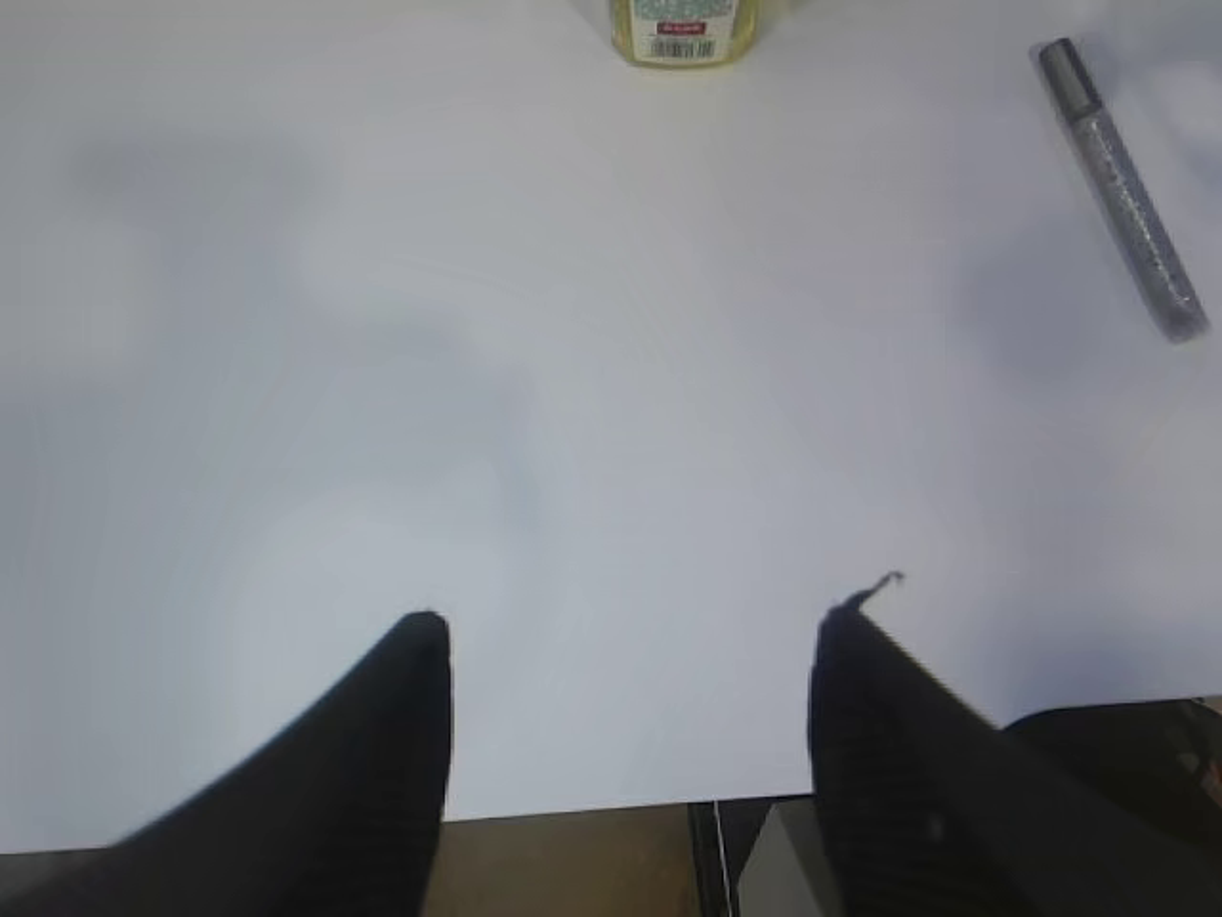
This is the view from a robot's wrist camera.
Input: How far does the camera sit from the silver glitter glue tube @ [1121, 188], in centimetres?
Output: It's about 37.5 centimetres away.
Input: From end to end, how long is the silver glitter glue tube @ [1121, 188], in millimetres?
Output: I make the silver glitter glue tube @ [1121, 188] about 131 millimetres.
